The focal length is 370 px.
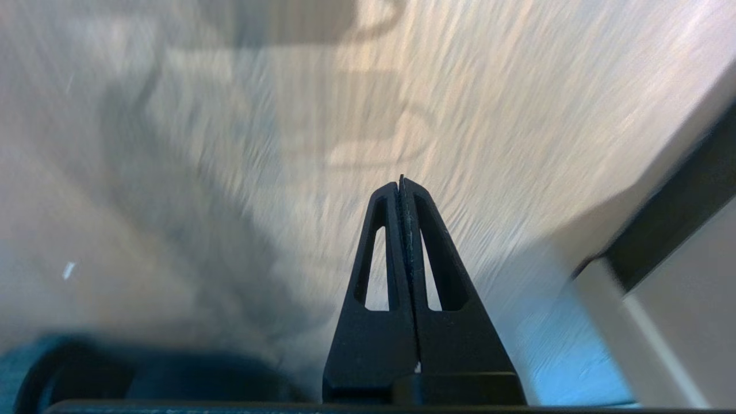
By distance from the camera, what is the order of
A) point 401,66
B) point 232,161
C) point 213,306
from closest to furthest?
1. point 401,66
2. point 232,161
3. point 213,306

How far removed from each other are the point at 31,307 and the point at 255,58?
0.372m

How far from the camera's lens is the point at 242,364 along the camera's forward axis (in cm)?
53.7

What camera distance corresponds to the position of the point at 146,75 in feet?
0.759

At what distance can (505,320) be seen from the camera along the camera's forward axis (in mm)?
568

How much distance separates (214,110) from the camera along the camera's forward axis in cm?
25.4

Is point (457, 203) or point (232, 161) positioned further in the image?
point (457, 203)

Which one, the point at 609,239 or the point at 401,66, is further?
the point at 609,239

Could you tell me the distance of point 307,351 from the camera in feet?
1.757

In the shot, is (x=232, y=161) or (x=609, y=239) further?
(x=609, y=239)

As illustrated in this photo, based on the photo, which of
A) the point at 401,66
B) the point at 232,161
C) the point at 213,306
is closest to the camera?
the point at 401,66

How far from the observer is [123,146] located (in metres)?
0.265

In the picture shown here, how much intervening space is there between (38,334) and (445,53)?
0.525m

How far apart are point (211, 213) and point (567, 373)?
33.91 inches

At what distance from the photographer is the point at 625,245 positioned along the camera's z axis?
41.1cm

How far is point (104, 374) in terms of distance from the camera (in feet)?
1.552

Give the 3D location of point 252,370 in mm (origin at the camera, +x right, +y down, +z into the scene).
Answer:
(-175, 246, 554)

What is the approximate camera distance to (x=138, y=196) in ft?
0.977

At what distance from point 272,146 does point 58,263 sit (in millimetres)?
244

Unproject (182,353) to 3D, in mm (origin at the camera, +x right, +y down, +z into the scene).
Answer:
(-249, 195, 491)

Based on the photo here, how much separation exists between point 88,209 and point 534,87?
14.58 inches

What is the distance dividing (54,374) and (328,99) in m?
0.442

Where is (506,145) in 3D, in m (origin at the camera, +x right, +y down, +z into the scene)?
(0.119, -0.054, 0.316)
